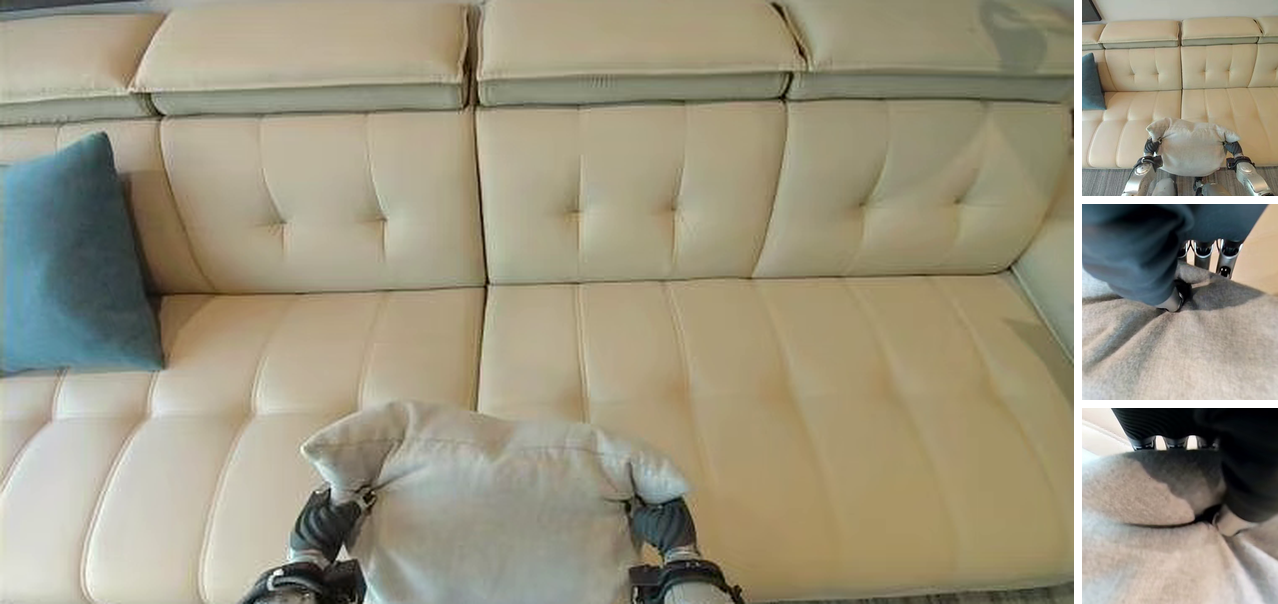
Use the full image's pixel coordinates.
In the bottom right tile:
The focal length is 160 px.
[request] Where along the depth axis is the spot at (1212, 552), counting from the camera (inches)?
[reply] around 3.7 in
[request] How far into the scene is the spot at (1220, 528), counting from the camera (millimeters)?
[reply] around 96 mm
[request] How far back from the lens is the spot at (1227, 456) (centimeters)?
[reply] around 6.4 cm
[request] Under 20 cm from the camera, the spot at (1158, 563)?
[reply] yes
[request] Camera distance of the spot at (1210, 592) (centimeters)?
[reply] around 8.2 cm
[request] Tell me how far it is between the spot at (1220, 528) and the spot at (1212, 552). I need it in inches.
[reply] around 0.6 in
